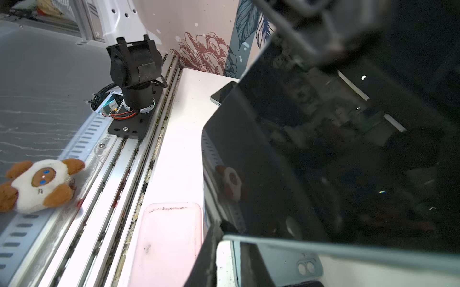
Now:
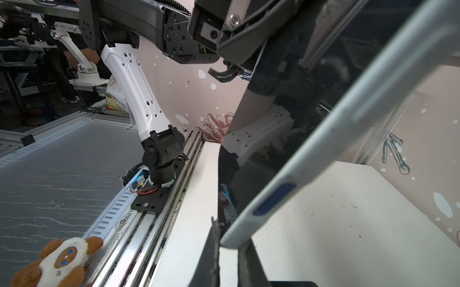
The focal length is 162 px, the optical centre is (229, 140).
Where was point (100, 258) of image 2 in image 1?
[85, 178]
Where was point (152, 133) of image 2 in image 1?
[119, 40]
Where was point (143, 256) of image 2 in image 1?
[132, 176]
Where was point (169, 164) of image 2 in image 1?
[146, 87]
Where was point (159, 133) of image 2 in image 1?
[130, 43]
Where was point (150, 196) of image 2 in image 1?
[128, 121]
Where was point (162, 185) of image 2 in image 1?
[141, 110]
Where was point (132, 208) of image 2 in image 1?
[110, 133]
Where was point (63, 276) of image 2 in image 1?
[47, 193]
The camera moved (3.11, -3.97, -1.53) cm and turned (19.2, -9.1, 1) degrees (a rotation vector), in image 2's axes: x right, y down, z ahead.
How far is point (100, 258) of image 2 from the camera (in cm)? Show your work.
Same point in image 1: (85, 178)
Lens distortion: small, but non-square pixels can throw off triangulation
Depth by eye ≈ 28.8 cm
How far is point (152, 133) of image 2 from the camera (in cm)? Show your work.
Same point in image 1: (119, 40)
Lens distortion: small, but non-square pixels can throw off triangulation
Depth by eye ≈ 35.3 cm
